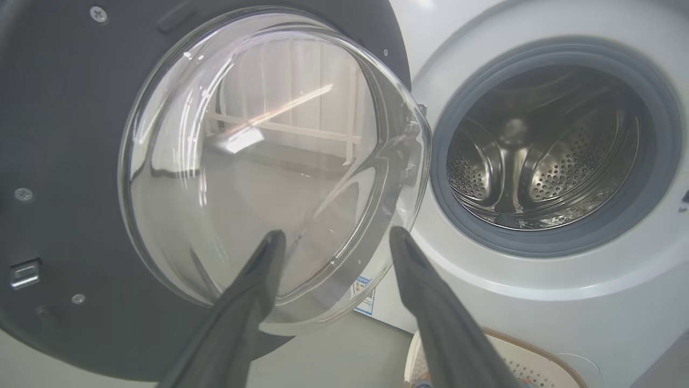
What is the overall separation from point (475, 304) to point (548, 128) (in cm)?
49.1

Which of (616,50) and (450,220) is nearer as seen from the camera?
(616,50)

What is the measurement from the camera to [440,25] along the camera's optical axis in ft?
1.210

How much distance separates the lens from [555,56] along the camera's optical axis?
1.126ft

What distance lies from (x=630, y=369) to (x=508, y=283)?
0.864 feet

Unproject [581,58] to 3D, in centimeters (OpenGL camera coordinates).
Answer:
(31.2, 20.0, -33.2)

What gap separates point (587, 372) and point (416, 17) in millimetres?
705

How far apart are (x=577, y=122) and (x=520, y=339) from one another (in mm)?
535

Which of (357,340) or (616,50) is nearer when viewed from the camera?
(616,50)

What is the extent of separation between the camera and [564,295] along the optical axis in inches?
17.66

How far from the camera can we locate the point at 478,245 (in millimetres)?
493

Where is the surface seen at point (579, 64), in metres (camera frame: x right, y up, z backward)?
(0.314, 0.193, -0.336)

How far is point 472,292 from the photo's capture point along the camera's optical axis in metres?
0.514

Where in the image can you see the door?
(64, 135)

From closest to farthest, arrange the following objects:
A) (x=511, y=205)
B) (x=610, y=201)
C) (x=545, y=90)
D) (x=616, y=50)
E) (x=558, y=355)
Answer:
(x=616, y=50)
(x=610, y=201)
(x=558, y=355)
(x=545, y=90)
(x=511, y=205)

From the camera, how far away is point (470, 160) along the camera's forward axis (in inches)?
30.12

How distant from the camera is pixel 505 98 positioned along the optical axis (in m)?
0.663

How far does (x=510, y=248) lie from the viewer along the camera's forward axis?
471 mm
